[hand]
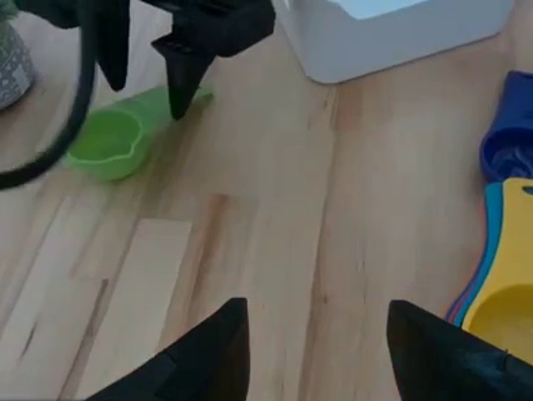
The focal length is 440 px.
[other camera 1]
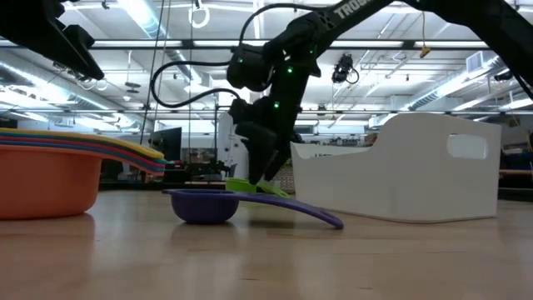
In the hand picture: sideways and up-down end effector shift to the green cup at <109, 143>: left: 15 cm, up: 2 cm
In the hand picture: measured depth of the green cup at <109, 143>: 35 cm
